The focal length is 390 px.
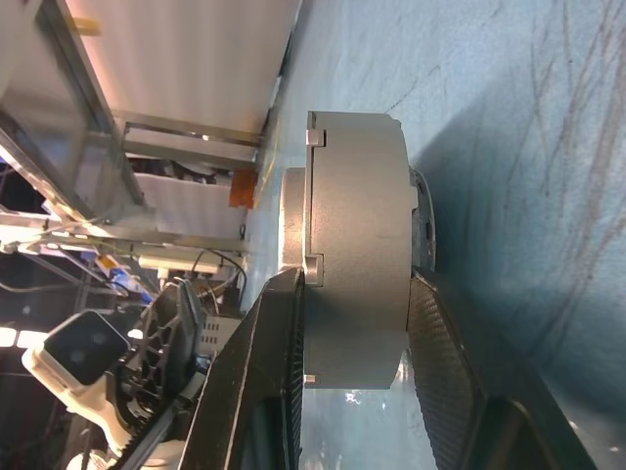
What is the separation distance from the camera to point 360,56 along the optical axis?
0.281 metres

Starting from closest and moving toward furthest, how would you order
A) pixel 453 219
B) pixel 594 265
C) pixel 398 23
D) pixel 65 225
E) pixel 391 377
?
pixel 594 265 → pixel 391 377 → pixel 453 219 → pixel 398 23 → pixel 65 225

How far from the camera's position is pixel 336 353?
3.80 inches

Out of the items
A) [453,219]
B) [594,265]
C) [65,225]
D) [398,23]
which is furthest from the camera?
[65,225]

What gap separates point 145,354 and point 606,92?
0.244 m

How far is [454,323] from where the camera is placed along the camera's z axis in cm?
7.1

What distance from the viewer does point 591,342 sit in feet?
0.260

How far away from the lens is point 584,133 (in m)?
0.087

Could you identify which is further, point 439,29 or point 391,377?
point 439,29

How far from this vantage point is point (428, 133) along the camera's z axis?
0.159 meters

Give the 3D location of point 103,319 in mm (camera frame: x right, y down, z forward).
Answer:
(-145, 58, 271)

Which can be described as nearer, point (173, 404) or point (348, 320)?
point (348, 320)

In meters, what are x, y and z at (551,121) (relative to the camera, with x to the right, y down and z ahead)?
(0.061, -0.029, 0.096)

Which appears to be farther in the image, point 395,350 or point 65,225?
point 65,225

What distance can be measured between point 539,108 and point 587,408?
0.073 meters

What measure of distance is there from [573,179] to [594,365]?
0.041 meters

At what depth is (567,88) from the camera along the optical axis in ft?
0.304

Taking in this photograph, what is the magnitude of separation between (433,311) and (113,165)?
41.35 inches

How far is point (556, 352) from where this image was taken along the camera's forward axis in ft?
0.284

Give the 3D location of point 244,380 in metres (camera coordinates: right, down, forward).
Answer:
(-0.011, 0.024, 0.064)

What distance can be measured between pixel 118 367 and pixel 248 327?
0.213 meters

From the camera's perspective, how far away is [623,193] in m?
0.077
